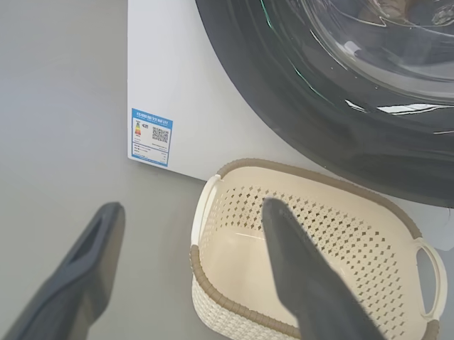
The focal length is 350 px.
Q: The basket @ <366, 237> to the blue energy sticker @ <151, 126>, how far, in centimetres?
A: My estimate is 35.3 centimetres.
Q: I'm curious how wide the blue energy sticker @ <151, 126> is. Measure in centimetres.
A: Roughly 6.3 centimetres.
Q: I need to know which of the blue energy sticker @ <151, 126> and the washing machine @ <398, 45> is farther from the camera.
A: That would be the blue energy sticker.
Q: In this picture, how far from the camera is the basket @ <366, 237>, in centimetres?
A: About 49.7 centimetres from the camera.
